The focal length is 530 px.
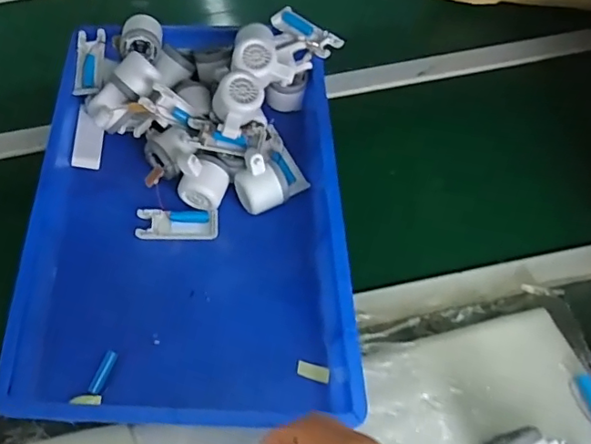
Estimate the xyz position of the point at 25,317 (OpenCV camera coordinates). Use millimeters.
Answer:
(-287, 104, 522)

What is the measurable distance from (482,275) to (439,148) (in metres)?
0.18

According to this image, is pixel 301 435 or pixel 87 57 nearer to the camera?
pixel 301 435

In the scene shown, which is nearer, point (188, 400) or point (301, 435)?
point (301, 435)

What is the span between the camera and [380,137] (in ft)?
2.58

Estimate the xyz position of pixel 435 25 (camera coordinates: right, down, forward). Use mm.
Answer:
(228, -333, 944)

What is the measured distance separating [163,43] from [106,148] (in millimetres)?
177

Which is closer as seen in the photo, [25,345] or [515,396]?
[25,345]

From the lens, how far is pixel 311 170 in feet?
2.35

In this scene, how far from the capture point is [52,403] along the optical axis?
53.1 cm

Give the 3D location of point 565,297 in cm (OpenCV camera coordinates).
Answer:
(30.8, 8.7, 71.3)

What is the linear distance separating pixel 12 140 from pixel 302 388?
1.720 feet

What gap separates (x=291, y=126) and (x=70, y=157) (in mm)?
314

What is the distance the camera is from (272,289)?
643mm

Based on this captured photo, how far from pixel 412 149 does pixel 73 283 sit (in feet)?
1.62

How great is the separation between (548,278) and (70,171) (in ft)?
2.01

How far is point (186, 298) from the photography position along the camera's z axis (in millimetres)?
629

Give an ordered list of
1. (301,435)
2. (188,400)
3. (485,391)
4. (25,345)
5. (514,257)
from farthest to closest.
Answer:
1. (514,257)
2. (485,391)
3. (188,400)
4. (25,345)
5. (301,435)

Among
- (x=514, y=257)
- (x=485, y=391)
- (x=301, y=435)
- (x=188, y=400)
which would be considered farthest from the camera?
(x=514, y=257)

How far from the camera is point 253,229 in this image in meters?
0.67

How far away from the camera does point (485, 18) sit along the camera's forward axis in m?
0.96

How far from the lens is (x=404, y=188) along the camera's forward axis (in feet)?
2.50

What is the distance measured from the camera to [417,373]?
0.64 metres
